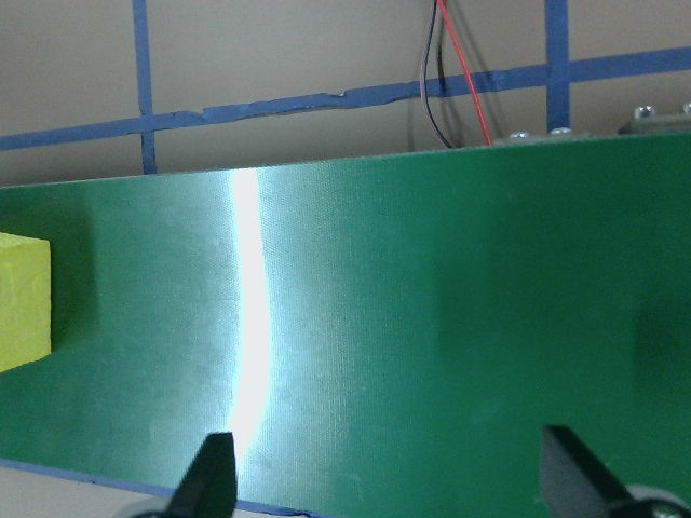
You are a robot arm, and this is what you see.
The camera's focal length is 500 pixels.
[request] From where this photo was taken, how far away is the point at (198, 235), in centimeters? Roughly is fine. Answer in JSON.
[reply] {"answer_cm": 23}
[request] Please tell me the depth of the point at (510, 210) as seen from the camera. Report lengths in centimeters. Roughly is fine. Answer in JSON.
[reply] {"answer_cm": 18}
[request] Find the depth of the point at (396, 99). Report lengths in centimeters. Roughly is fine. Answer in JSON.
[reply] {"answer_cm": 26}
[request] What's the z-distance of the point at (65, 244) from the camera, in centimeters? Roughly is fine. Answer in JSON.
[reply] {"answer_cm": 25}
